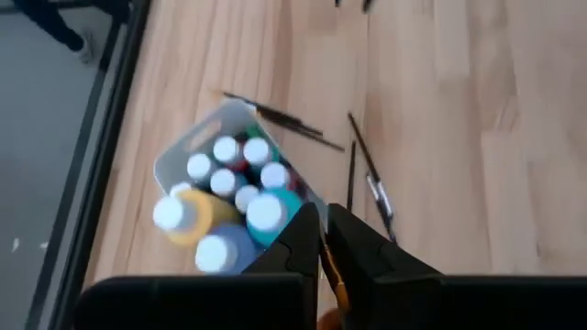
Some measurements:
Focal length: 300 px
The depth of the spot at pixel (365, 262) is 0.064 m.
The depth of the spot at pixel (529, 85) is 0.369 m.
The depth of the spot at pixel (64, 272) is 0.405 m.
